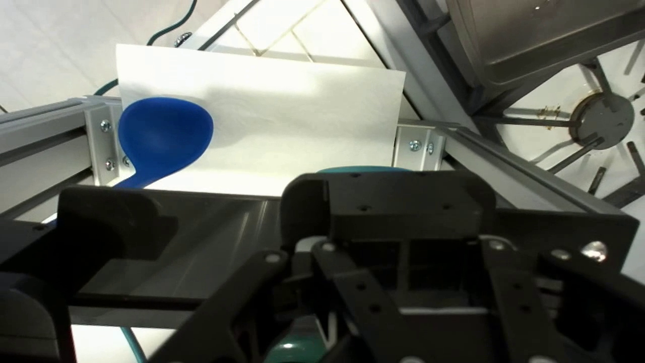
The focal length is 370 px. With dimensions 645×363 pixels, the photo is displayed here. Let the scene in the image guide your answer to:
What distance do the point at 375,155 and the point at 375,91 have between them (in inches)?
2.73

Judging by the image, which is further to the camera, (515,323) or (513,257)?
(513,257)

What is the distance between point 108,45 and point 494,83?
1393 mm

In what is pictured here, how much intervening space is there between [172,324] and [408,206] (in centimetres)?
14.3

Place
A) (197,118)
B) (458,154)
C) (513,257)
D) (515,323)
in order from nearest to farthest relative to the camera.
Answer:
(515,323) < (513,257) < (458,154) < (197,118)

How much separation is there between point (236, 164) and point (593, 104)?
435mm

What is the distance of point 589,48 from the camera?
0.35m

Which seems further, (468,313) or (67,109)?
(67,109)

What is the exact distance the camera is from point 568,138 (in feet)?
1.59

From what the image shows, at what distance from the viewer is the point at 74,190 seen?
0.570ft

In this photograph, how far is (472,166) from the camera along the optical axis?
0.30 meters

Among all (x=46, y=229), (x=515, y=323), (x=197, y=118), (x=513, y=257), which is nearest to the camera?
(x=515, y=323)

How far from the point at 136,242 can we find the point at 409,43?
352mm

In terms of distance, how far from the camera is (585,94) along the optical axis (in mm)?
466

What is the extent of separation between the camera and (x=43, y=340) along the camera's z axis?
0.14m

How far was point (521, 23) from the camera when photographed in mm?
389

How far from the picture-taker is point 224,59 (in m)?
0.36

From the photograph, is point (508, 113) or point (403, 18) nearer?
point (403, 18)

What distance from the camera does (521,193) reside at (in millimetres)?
234

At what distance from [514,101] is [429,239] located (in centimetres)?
37.7

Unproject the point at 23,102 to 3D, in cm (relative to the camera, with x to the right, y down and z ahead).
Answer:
(-113.1, -30.6, 138.8)

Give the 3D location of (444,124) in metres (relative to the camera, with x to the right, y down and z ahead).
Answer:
(0.137, -0.068, 0.424)

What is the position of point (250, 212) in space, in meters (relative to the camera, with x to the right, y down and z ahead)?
(-0.036, 0.014, 0.180)
